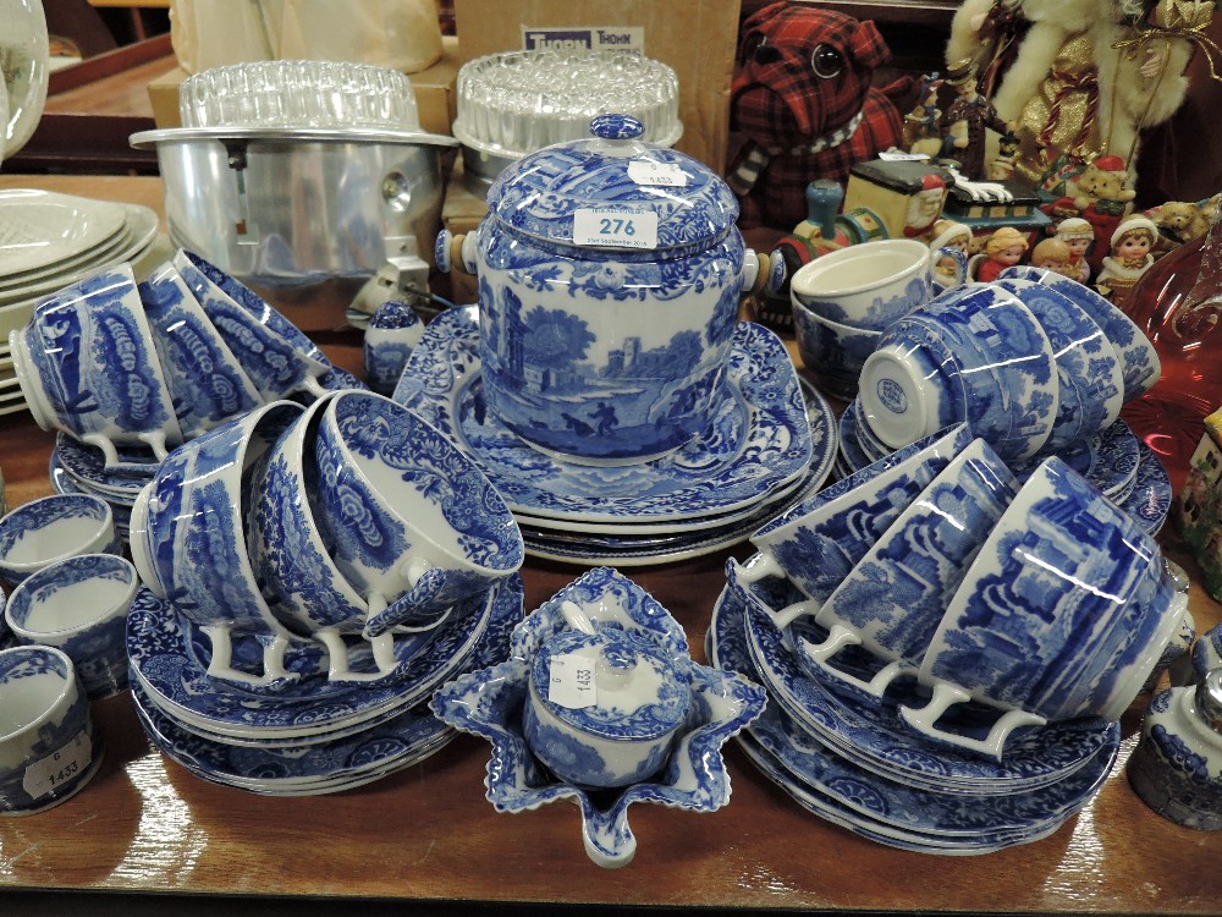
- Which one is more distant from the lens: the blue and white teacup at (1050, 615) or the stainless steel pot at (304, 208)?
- The stainless steel pot
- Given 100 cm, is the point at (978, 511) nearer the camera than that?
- Yes
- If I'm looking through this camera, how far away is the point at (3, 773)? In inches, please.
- 24.0 in
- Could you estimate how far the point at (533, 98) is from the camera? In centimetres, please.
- 97.3 cm
